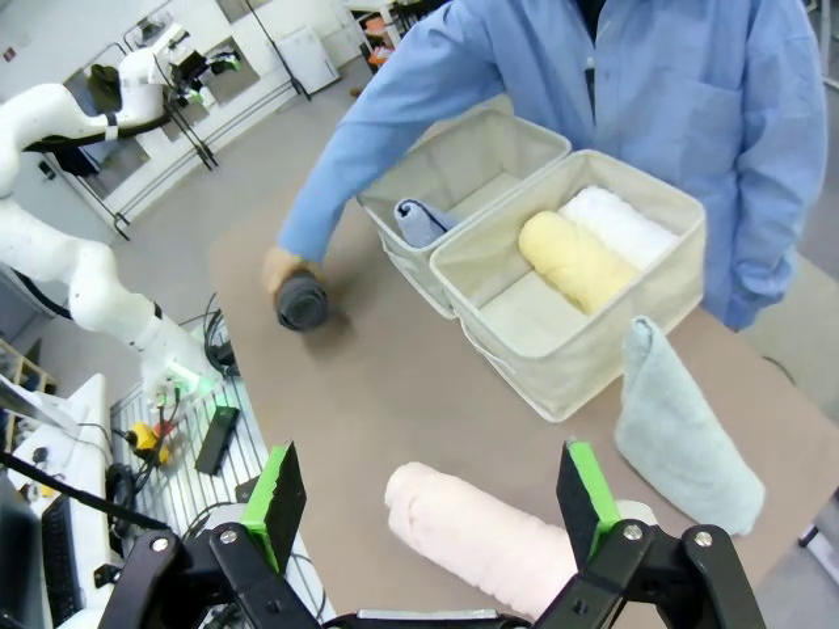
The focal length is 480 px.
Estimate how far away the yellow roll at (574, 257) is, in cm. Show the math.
True span ≈ 8.5 cm
Endpoints: (552, 284), (593, 234)
Span in the image = sqrt((593 - 552)^2 + (284 - 234)^2) = 65 px
Distance = focal length * true span / span in the image = 480 * 8.5 / 65 = 62.8 cm
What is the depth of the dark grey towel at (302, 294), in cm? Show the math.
True span ≈ 8.9 cm
Endpoints: (302, 271), (302, 330)
Span in the image = 330 - 271 = 59 px
Distance = focal length * true span / span in the image = 480 * 8.9 / 59 = 72.4 cm
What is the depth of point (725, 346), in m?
0.506
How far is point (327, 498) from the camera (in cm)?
59.3
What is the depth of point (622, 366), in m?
0.531
